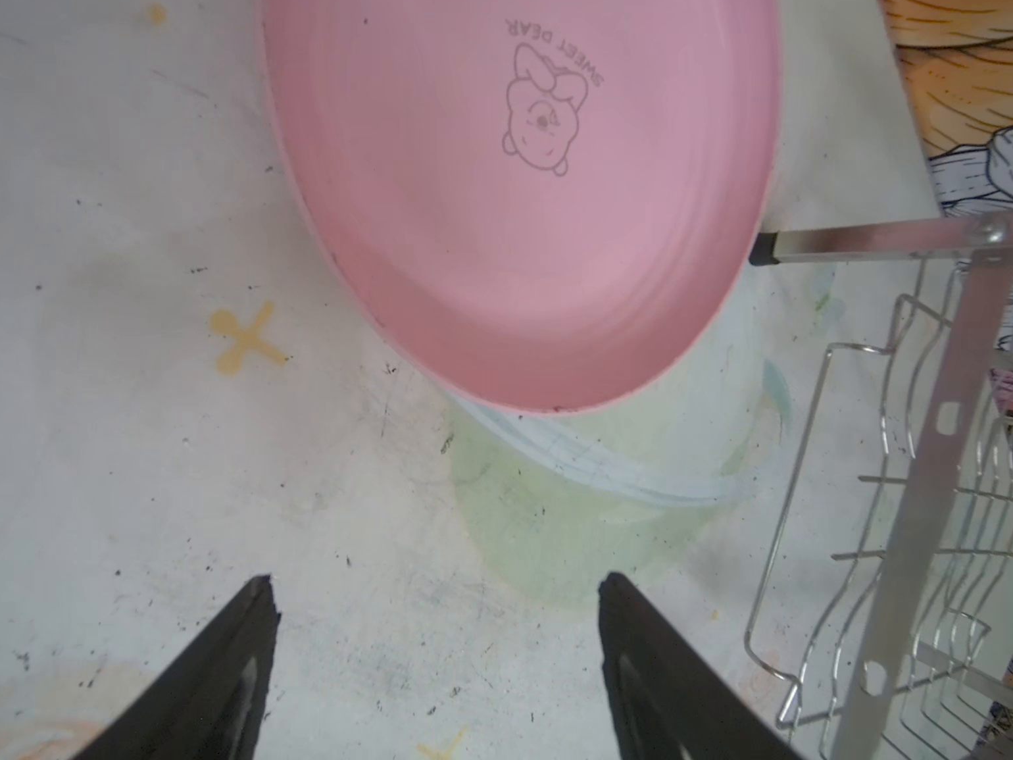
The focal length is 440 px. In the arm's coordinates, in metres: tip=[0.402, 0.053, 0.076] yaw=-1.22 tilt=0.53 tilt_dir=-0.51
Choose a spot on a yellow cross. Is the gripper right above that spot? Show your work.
Yellow cross: pixel (225, 325)
Spot straight below the gripper: (359, 483)
Offset right in the picture ~ -0.038 m
Offset up in the picture ~ 0.052 m
Picture right, in the arm's axes = (cos(yaw), sin(yaw)) = (cos(-1.22), sin(-1.22)) = (0.344, -0.939)
Picture up, in the arm's axes = (-sin(yaw), cos(yaw)) = (0.939, 0.344)
Move = offset right * picture right + offset up * picture up = -0.038 * (0.344, -0.939) + 0.052 * (0.939, 0.344) = (0.036, 0.054) m
Goal = tip + move = (0.402, 0.053) + (0.036, 0.054) = (0.438, 0.107) m
Distance to move = sqrt(0.036**2 + 0.054**2) = 0.065 m
Lined up (within 0.02 m)? 0.065 >= 0.02, so no
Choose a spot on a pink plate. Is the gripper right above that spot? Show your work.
Pink plate: pixel (528, 125)
Spot straight below the gripper: (359, 483)
Offset right in the picture ~ 0.065 m
Offset up in the picture ~ 0.118 m
Picture right, in the arm's axes = (cos(yaw), sin(yaw)) = (cos(-1.22), sin(-1.22)) = (0.344, -0.939)
Picture up, in the arm's axes = (-sin(yaw), cos(yaw)) = (0.939, 0.344)
Move = offset right * picture right + offset up * picture up = 0.065 * (0.344, -0.939) + 0.118 * (0.939, 0.344) = (0.133, -0.020) m
Goal = tip + move = (0.402, 0.053) + (0.133, -0.020) = (0.535, 0.033) m
Distance to move = sqrt(0.133**2 + (-0.020)**2) = 0.134 m
Lined up (within 0.02 m)? 0.134 >= 0.02, so no
